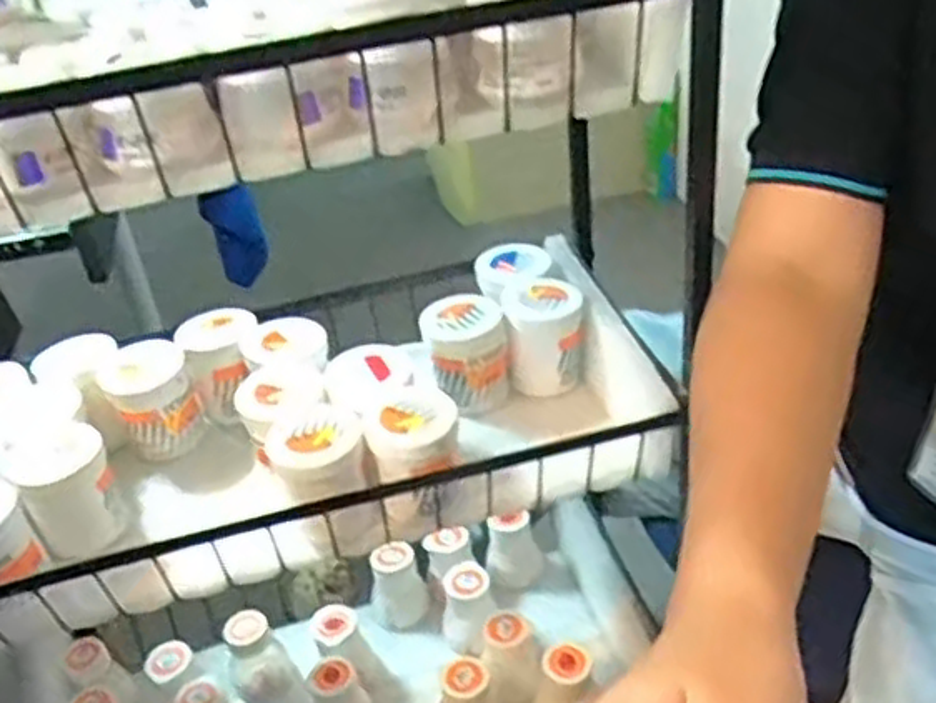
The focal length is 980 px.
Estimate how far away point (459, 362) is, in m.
0.66
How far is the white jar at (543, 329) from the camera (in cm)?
69.2
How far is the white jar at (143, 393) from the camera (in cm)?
67.3
